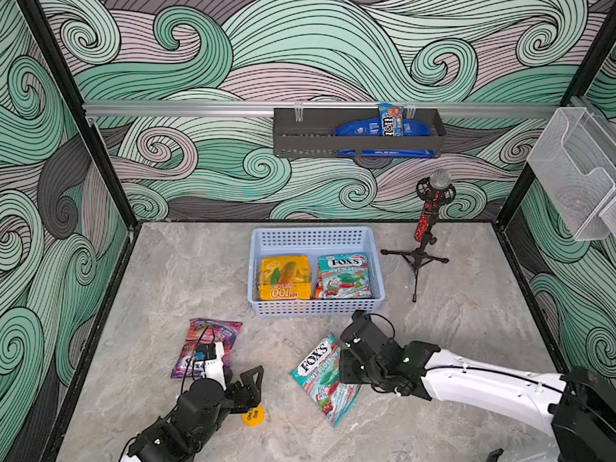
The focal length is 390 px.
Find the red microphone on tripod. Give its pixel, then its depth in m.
(438, 189), 0.960 m
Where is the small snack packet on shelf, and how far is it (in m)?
(392, 115), 0.925 m
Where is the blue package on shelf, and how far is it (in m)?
(412, 127), 0.945 m
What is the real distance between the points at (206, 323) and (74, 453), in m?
0.37
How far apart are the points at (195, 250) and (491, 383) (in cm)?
88.2
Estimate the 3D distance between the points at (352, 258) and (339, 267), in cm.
4.6
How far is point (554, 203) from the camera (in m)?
0.88
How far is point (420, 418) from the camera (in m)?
0.85
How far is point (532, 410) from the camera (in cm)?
46.4
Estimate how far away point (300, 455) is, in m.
0.80
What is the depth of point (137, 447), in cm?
59.8
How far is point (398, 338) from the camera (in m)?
0.99
